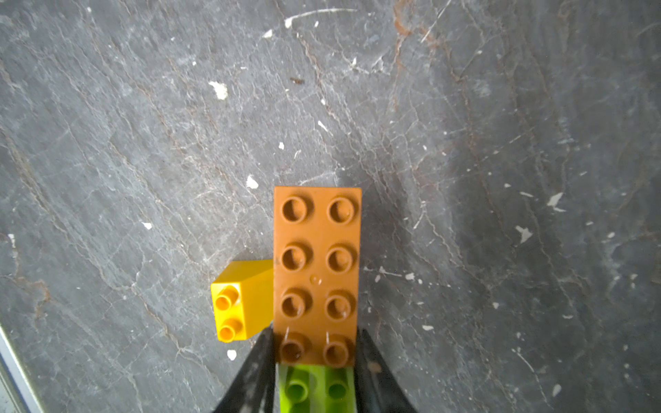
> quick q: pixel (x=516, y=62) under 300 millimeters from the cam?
yes
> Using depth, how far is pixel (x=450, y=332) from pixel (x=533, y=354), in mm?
58 millimeters
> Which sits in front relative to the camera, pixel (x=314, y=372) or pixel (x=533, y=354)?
pixel (x=314, y=372)
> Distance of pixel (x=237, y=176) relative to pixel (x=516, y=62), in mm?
166 millimeters
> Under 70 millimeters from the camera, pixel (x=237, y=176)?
no
